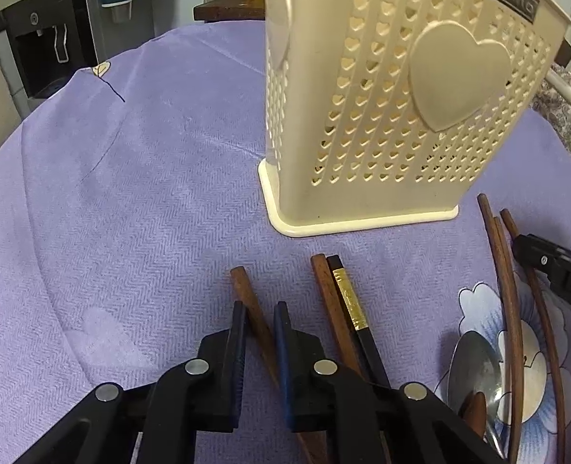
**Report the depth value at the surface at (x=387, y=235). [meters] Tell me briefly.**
It's about 0.163 m away.

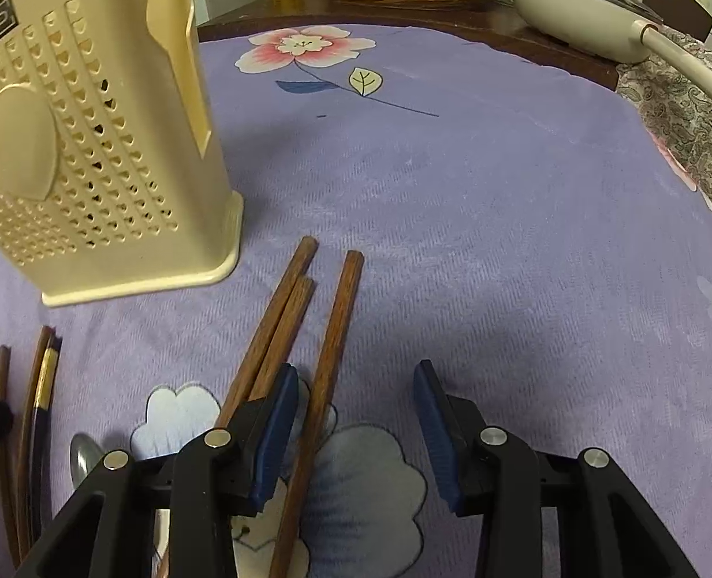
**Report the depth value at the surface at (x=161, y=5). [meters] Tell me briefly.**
It's about 0.089 m away.

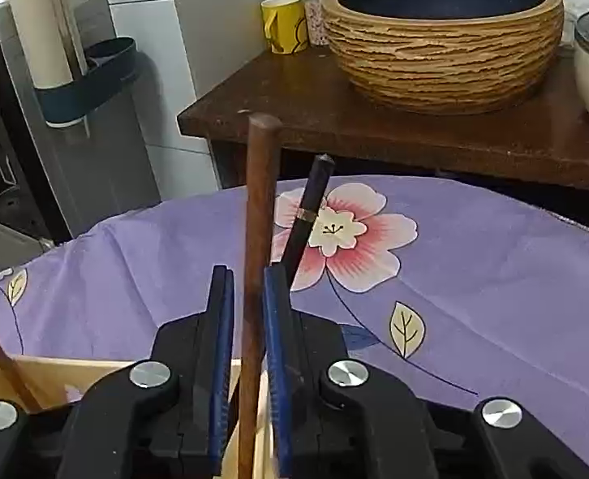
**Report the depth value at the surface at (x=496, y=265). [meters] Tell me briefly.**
It's about 0.428 m away.

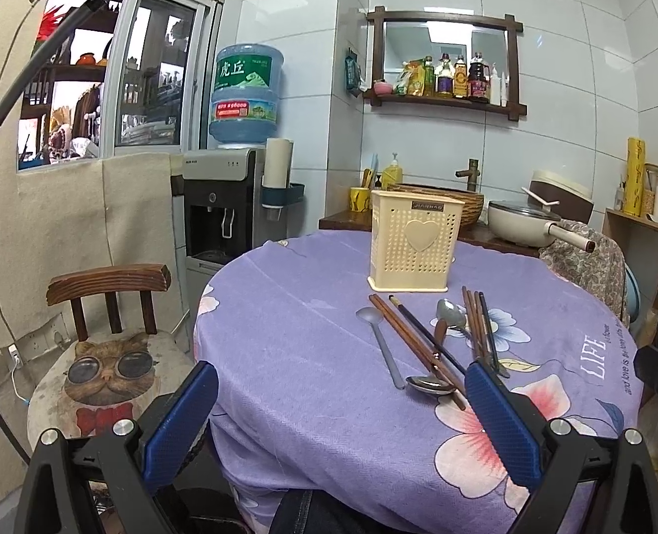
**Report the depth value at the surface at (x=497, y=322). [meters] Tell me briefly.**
It's about 0.386 m away.

